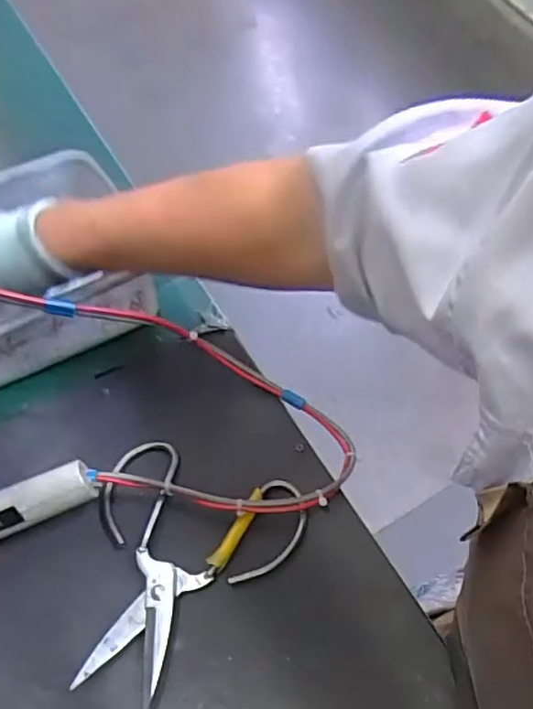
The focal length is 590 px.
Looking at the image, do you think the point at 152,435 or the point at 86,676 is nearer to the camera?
the point at 86,676

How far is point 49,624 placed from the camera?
0.418m

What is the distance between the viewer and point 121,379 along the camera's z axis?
21.41 inches

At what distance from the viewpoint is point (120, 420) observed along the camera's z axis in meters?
0.536

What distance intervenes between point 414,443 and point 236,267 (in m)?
0.991

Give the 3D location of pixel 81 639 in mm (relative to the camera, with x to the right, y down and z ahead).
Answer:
(-134, 204, 407)

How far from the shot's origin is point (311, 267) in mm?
446

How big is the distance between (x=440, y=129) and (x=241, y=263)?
0.152 meters

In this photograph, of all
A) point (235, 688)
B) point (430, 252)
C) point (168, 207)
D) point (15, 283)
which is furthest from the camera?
point (15, 283)

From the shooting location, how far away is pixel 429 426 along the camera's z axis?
4.854ft

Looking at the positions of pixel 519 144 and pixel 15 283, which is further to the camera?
pixel 15 283

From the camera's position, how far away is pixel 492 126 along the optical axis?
11.57 inches

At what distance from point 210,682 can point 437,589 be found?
0.752 feet

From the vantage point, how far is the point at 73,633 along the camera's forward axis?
1.347ft

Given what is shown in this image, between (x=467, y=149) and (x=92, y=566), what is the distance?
36.1 cm

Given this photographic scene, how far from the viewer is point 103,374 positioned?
1.816 ft

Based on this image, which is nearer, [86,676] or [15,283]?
[86,676]

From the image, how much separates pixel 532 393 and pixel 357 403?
1209mm

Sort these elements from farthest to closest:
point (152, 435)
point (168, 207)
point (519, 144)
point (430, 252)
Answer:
1. point (152, 435)
2. point (168, 207)
3. point (430, 252)
4. point (519, 144)

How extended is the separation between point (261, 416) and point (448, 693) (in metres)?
0.275

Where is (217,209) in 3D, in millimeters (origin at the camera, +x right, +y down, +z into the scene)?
(-26, -81, 422)

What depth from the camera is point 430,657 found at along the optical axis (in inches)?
14.34

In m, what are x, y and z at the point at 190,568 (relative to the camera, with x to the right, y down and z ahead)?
(-0.057, 0.158, 0.423)
